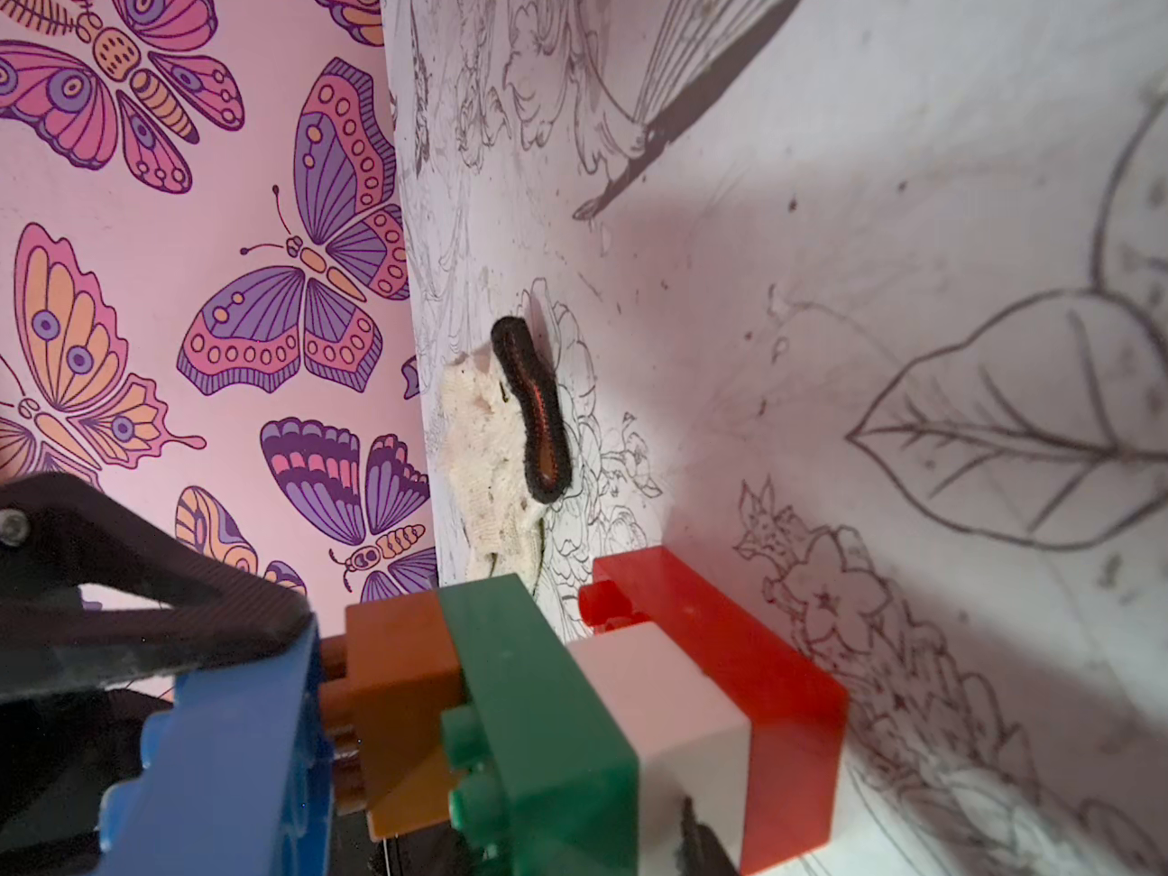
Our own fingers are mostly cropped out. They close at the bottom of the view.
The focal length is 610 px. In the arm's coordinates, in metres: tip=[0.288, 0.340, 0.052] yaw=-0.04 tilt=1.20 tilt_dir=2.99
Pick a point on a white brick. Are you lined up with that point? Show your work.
White brick: pixel (659, 729)
Where the gripper would land if lowered straight down: (577, 864)
Gap right in the image ≈ 0.001 m
Gap up in the image ≈ 0.021 m
Image right, in the arm's axes = (cos(yaw), sin(yaw)) = (cos(-0.04), sin(-0.04)) = (0.999, -0.040)
Image up, in the arm's axes = (-sin(yaw), cos(yaw)) = (0.040, 0.999)
Move = gap right × image right + gap up × image up = 0.001 × (0.999, -0.040) + 0.021 × (0.040, 0.999) = (0.002, 0.021) m
Target = tip + move = (0.288, 0.340) + (0.002, 0.021) = (0.290, 0.361) m
Length of the move = √(0.002² + 0.021²) = 0.021 m
Lined up (within 0.02 m)? 0.021 ≥ 0.02, so no
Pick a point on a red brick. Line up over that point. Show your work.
Red brick: pixel (770, 720)
Where the gripper would land if lowered straight down: (577, 864)
Gap right in the image ≈ 0.005 m
Gap up in the image ≈ 0.021 m
Image right, in the arm's axes = (cos(yaw), sin(yaw)) = (cos(-0.04), sin(-0.04)) = (0.999, -0.040)
Image up, in the arm's axes = (-sin(yaw), cos(yaw)) = (0.040, 0.999)
Move = gap right × image right + gap up × image up = 0.005 × (0.999, -0.040) + 0.021 × (0.040, 0.999) = (0.006, 0.021) m
Target = tip + move = (0.288, 0.340) + (0.006, 0.021) = (0.294, 0.361) m
Length of the move = √(0.006² + 0.021²) = 0.022 m
Lined up before moving (within 0.02 m)? 0.022 ≥ 0.02, so no
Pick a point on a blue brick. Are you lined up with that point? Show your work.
Blue brick: pixel (200, 831)
Where the gripper would land if lowered straight down: (577, 864)
Gap right in the image ≈ -0.007 m
Gap up in the image ≈ 0.018 m
Image right, in the arm's axes = (cos(yaw), sin(yaw)) = (cos(-0.04), sin(-0.04)) = (0.999, -0.040)
Image up, in the arm's axes = (-sin(yaw), cos(yaw)) = (0.040, 0.999)
Move = gap right × image right + gap up × image up = -0.007 × (0.999, -0.040) + 0.018 × (0.040, 0.999) = (-0.006, 0.018) m
Target = tip + move = (0.288, 0.340) + (-0.006, 0.018) = (0.282, 0.358) m
Length of the move = √((-0.006)² + 0.018²) = 0.019 m
Lined up (within 0.02 m)? 0.019 < 0.02, so yes
